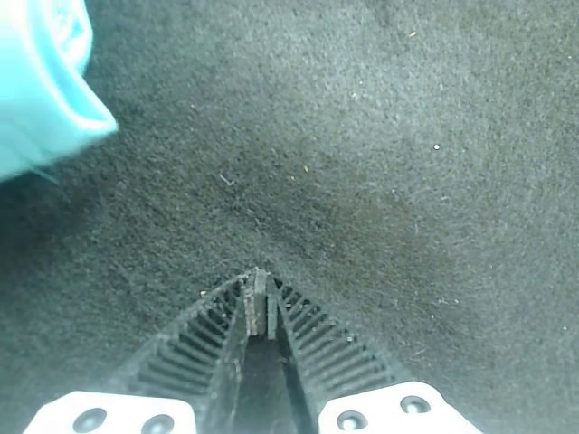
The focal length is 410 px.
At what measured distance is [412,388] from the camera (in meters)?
0.083

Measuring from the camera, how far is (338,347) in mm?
99

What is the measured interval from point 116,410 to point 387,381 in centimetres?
5.4

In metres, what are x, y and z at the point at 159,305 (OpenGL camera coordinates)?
(-0.044, -0.033, -0.145)

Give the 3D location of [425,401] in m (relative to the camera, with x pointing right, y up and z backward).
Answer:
(0.027, -0.037, -0.080)

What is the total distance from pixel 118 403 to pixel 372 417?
46 millimetres

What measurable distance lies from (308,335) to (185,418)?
0.038m

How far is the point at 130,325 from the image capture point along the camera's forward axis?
143 millimetres

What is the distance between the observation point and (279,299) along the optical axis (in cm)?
11.9

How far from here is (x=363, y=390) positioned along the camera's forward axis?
0.086 m

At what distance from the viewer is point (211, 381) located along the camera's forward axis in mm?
89

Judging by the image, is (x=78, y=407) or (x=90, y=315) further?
(x=90, y=315)

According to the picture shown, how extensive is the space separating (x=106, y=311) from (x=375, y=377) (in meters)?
0.098

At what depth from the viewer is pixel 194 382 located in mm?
88

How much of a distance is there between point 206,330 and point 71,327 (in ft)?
0.215

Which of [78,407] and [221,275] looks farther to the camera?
[221,275]

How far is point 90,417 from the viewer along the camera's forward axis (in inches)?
2.87

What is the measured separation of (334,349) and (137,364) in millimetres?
45

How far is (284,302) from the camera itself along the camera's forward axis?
116 mm

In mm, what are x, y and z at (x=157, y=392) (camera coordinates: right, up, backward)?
(-26, -37, -84)
